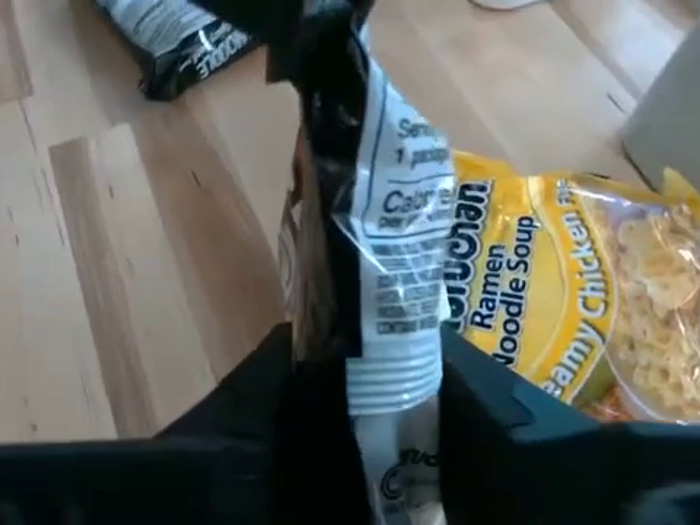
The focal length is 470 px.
Give the depth of the packet at (346, 248) relative to the camera. (in m) 0.067
the depth at the point at (533, 79)? (in m) 0.282
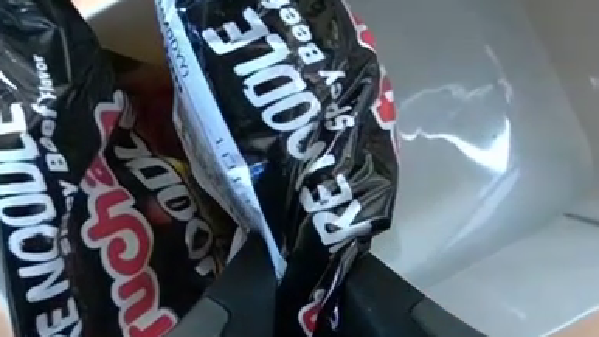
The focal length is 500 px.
Give the depth of the black packet at (275, 106) relative to the camera. (in m) 0.086
the depth at the point at (41, 50)? (in m) 0.094
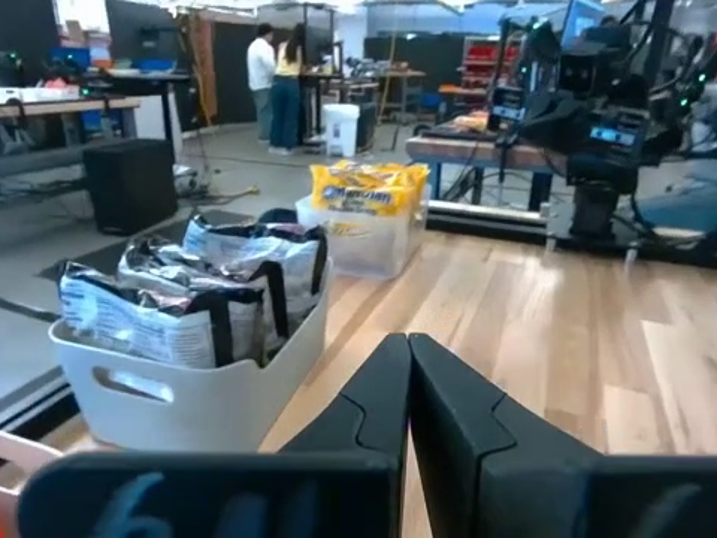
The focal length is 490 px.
Give the depth of the table at (321, 75) relative to the camera. (in m) 5.479
the depth at the point at (211, 353)? (in m) 0.277
